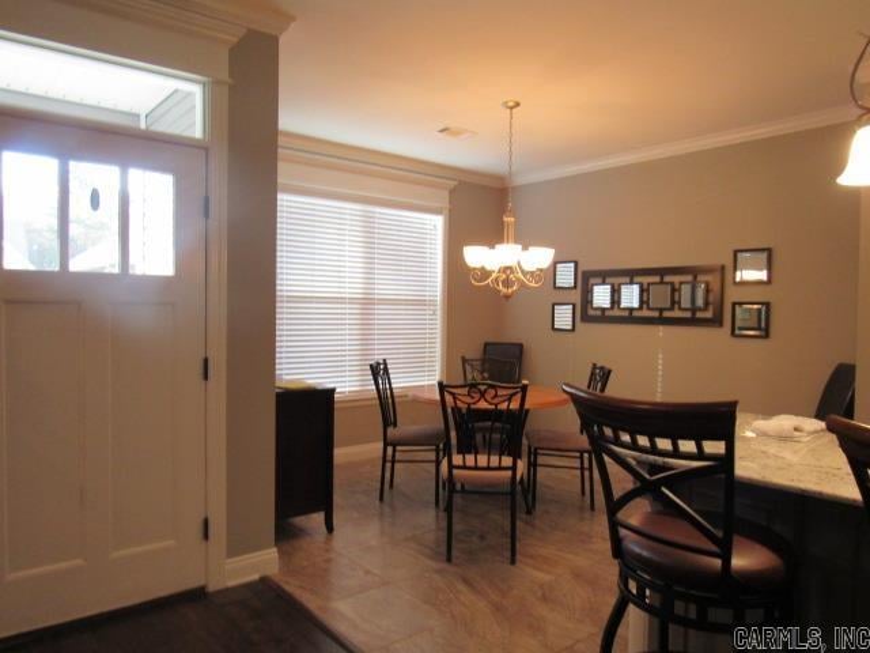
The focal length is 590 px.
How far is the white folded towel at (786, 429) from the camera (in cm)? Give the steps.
Edges: (749, 424), (826, 429)
Actual size ≈ 27.0 cm
Size in pixels = √((826 − 749)² + (429 − 424)²) = 77 px
Distance from the camera = focal length × actual size / size in pixels = 590 × 27.0 / 77 = 206.9 cm
